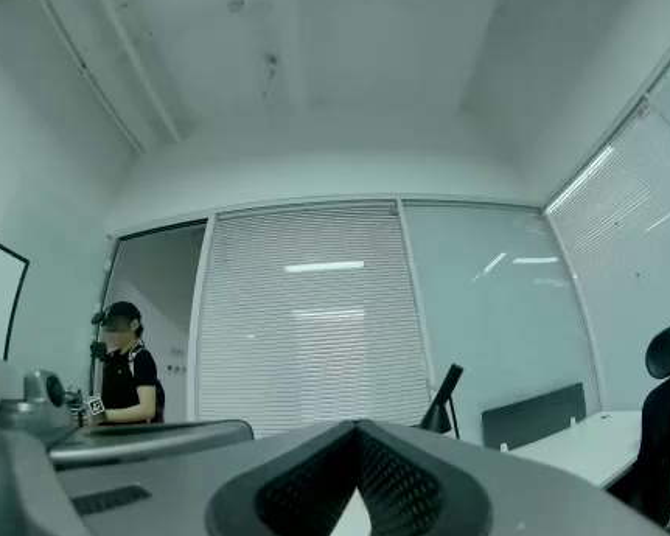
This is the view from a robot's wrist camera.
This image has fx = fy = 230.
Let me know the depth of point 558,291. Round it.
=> 117 centimetres
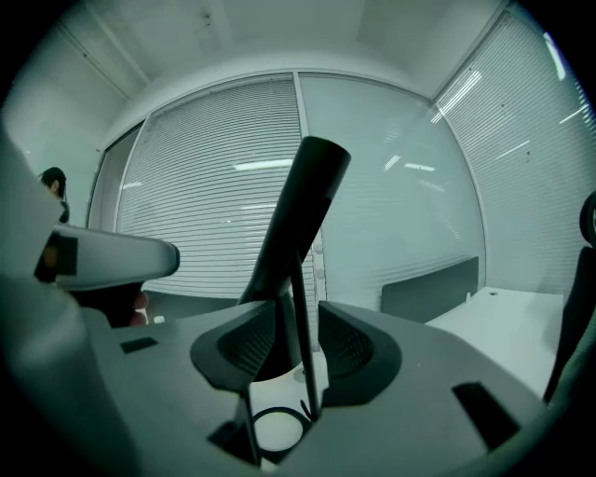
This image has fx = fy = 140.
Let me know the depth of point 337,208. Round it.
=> 54 centimetres
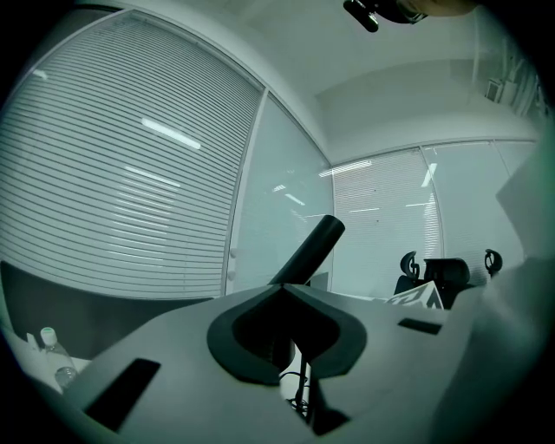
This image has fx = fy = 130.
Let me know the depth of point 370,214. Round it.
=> 121 centimetres
